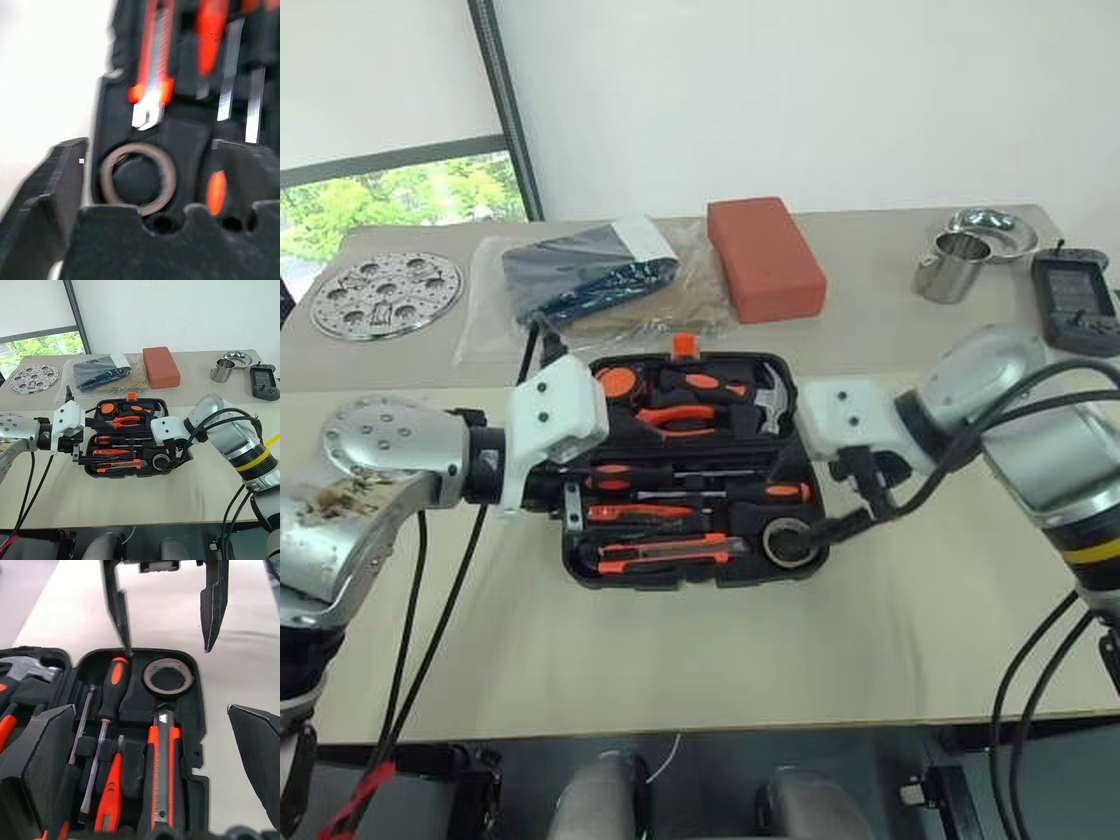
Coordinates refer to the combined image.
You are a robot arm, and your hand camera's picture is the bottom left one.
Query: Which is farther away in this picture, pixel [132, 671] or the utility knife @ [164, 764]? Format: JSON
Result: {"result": "pixel [132, 671]"}
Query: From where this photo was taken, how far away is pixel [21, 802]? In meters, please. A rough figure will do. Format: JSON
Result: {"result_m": 0.06}
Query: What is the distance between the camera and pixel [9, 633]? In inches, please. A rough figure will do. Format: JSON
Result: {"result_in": 14}
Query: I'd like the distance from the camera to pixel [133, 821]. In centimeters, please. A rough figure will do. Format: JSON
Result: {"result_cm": 18}
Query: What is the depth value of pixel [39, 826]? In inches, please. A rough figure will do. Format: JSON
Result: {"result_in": 3}
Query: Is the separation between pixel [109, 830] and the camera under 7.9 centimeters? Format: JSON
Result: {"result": false}
